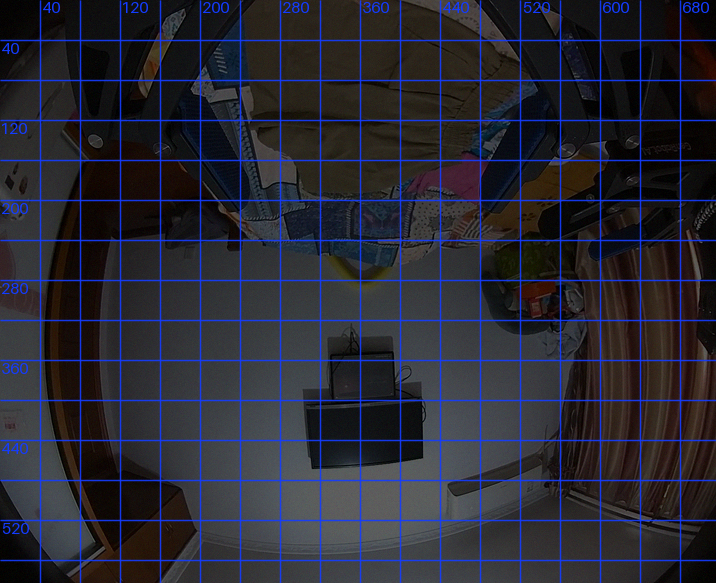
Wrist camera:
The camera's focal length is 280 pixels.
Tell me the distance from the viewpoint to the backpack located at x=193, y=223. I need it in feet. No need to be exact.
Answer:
5
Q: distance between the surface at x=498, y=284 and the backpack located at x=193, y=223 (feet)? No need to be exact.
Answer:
7
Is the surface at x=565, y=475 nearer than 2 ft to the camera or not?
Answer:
Nope.
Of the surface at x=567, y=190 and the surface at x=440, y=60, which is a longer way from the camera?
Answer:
surface at x=567, y=190
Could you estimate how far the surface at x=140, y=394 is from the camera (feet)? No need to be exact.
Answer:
5
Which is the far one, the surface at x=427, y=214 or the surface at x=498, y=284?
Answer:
surface at x=498, y=284
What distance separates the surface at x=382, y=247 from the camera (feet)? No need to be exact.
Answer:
3
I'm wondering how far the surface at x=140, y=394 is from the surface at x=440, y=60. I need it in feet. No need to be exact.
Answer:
8
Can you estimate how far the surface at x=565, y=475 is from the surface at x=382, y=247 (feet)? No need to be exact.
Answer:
8
